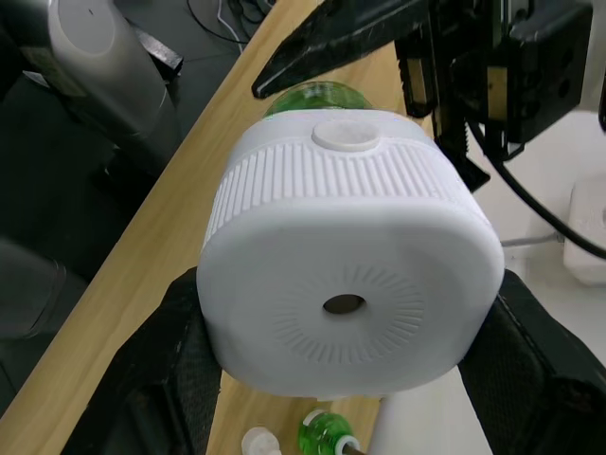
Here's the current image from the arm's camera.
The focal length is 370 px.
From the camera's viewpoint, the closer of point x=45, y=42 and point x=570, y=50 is point x=570, y=50.
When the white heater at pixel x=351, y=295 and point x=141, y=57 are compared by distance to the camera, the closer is the white heater at pixel x=351, y=295.
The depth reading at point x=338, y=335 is 7.8 cm.
